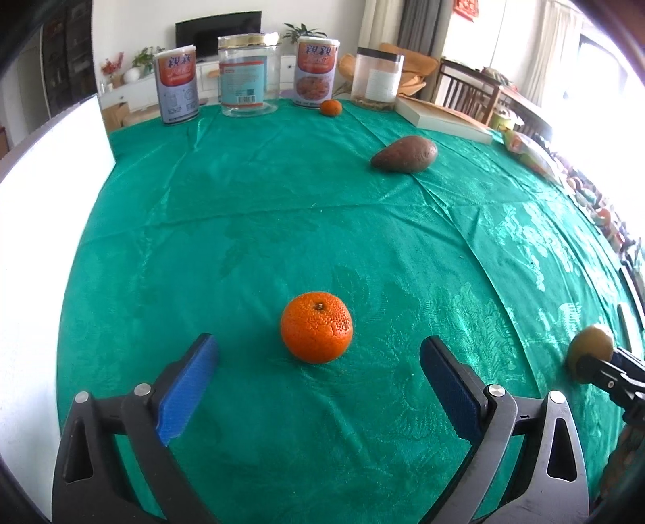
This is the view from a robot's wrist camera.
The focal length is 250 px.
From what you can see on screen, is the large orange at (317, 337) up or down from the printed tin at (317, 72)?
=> down
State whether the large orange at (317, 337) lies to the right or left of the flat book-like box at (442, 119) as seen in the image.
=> left
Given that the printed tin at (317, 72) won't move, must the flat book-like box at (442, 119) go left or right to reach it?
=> left
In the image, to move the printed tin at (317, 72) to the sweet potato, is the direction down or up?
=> down
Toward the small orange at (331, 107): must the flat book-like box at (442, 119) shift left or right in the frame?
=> left
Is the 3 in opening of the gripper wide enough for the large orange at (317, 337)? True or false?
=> true
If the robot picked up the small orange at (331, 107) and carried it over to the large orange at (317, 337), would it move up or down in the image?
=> down
